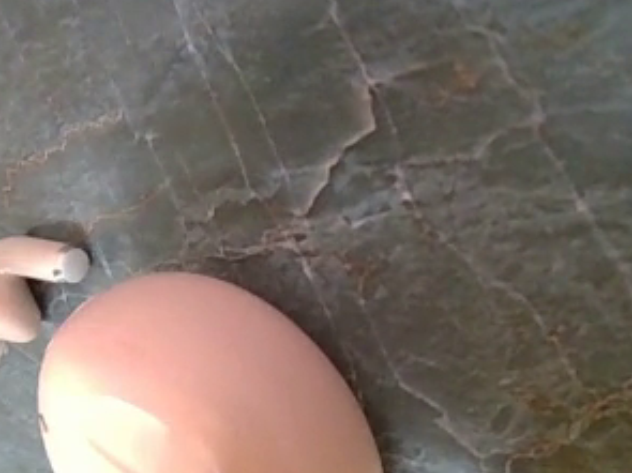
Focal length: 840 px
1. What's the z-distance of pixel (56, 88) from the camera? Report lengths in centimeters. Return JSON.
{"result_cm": 12.0}
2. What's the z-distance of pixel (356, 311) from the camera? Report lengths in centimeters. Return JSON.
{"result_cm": 9.5}
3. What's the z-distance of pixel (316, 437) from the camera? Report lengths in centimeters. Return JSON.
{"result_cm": 9.4}
